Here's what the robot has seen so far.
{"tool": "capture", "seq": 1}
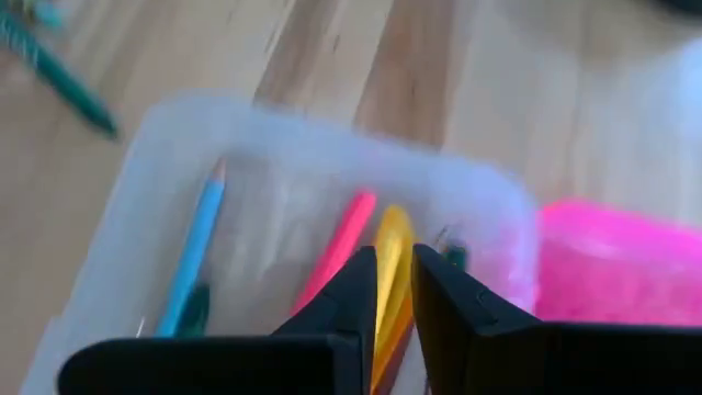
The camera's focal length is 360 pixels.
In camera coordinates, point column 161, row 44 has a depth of 15 cm.
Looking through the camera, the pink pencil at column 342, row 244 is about 13 cm away.
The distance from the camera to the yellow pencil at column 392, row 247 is 13 cm.
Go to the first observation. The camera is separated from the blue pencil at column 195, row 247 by 13 cm.
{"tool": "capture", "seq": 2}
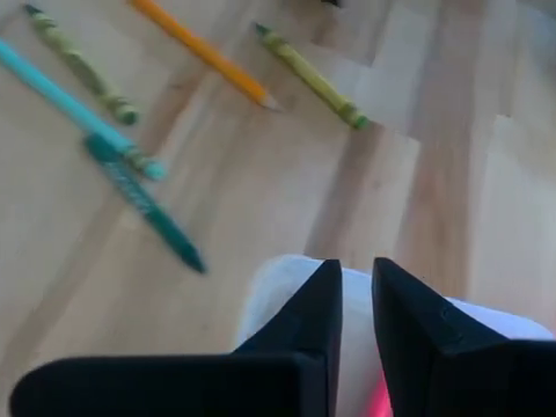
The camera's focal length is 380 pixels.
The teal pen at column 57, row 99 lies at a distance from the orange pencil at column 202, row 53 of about 8 cm.
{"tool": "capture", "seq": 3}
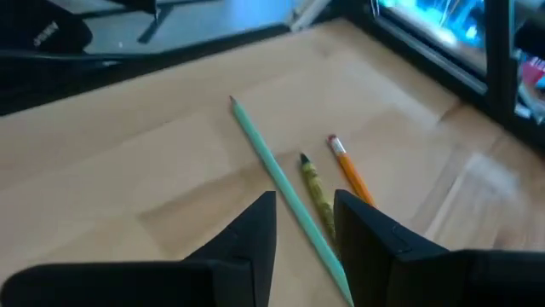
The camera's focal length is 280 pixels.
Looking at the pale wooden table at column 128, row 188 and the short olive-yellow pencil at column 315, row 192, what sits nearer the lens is the pale wooden table.
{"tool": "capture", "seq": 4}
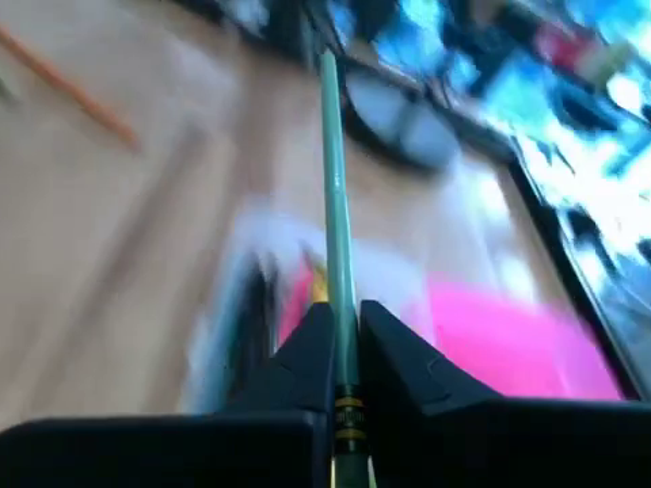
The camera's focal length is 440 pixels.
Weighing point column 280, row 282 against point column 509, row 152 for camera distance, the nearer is point column 280, row 282.
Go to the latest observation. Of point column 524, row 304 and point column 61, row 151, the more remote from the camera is point column 524, row 304.
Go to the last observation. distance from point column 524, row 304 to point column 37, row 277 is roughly 39 cm
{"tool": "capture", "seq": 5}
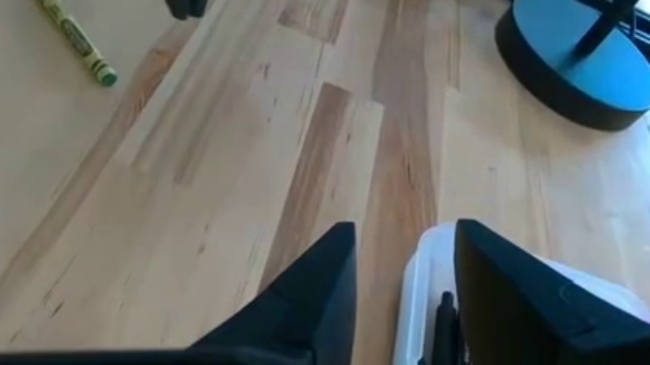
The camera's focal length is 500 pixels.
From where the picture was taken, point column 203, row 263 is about 23 cm away.
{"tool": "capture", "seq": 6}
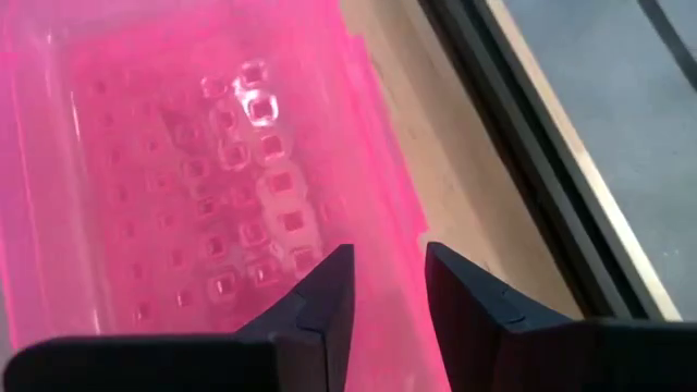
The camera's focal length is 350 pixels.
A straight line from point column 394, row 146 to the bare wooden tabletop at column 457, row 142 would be 3 cm long.
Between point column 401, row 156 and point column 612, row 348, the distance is 13 cm.
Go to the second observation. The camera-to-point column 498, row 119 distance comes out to 24 cm.
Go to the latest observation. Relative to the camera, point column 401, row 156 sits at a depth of 16 cm.
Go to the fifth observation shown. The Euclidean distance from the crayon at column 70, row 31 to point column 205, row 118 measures 9 cm.
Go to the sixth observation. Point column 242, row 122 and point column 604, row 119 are 137 cm apart.
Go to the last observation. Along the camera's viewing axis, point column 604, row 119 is 117 cm out.
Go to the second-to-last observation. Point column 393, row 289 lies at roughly 26 cm from the camera.
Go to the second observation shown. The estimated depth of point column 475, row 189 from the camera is 21 cm.
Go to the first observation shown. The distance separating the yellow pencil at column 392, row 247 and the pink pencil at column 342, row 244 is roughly 2 cm.
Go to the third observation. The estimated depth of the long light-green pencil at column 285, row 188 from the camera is 18 cm.
